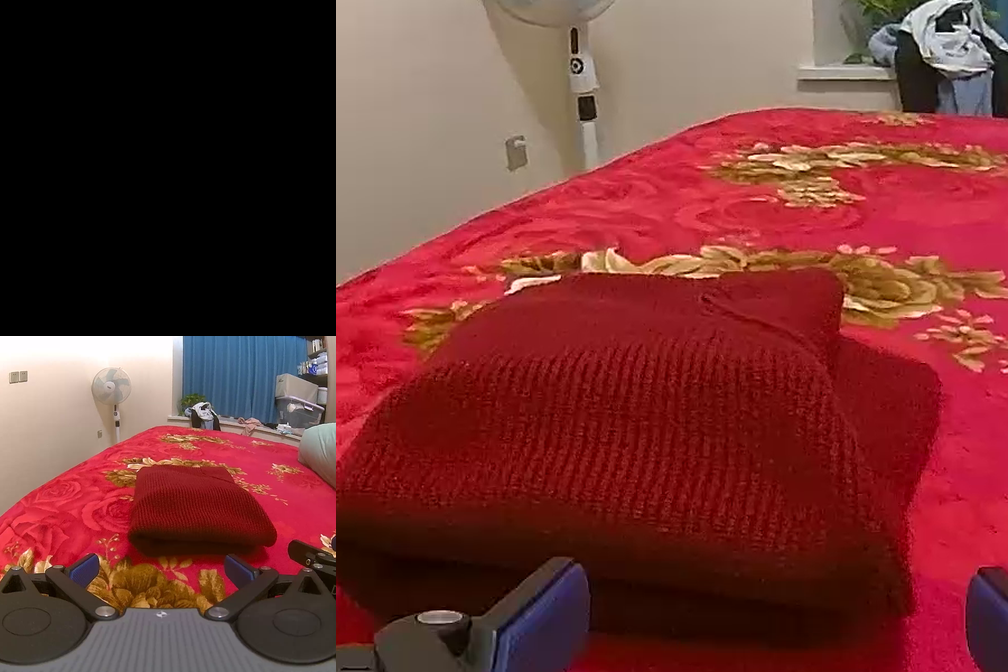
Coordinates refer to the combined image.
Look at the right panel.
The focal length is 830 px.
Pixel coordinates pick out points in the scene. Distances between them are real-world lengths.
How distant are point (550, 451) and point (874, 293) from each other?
0.436 meters

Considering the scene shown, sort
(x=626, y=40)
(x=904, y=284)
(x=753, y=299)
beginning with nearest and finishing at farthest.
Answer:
(x=753, y=299) < (x=904, y=284) < (x=626, y=40)

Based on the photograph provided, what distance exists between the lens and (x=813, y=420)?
32.3 cm

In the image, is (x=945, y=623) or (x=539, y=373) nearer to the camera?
(x=945, y=623)

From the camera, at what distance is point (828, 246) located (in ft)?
2.722

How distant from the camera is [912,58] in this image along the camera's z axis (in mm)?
1983

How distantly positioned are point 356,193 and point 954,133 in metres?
1.313

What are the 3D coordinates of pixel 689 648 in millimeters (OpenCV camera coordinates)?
(6, 126, 325)

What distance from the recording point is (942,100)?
1.963 m

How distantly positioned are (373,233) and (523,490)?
5.748 feet

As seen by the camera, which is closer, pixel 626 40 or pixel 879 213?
pixel 879 213

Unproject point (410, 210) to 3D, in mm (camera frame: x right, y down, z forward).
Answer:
(-656, -315, 2018)

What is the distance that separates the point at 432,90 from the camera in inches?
79.74

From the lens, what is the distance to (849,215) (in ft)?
3.067

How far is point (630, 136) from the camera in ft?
7.853

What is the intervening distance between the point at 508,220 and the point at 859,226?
1.432ft

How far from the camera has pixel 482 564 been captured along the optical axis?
0.320 meters
